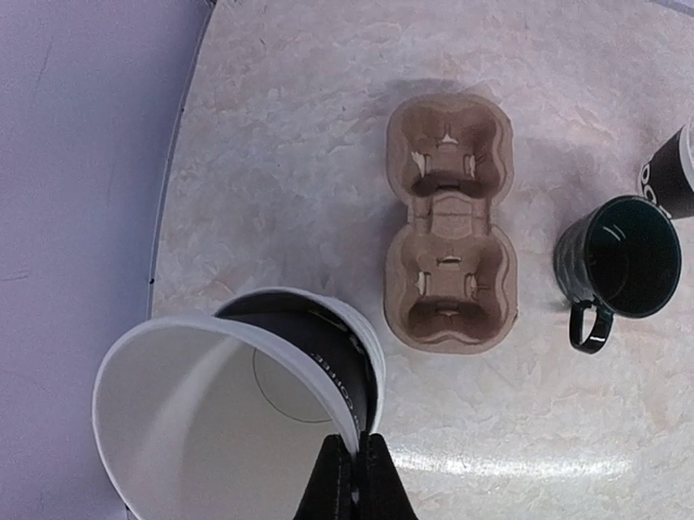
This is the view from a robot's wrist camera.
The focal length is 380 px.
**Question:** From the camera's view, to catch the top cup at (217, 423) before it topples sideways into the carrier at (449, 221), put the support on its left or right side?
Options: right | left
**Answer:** right

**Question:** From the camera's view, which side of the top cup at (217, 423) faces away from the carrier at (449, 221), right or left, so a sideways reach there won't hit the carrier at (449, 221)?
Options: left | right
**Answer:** left

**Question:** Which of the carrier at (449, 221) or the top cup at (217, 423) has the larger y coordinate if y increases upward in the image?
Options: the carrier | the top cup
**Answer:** the carrier

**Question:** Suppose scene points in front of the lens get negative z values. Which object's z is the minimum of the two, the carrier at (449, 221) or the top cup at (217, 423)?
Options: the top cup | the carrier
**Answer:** the carrier

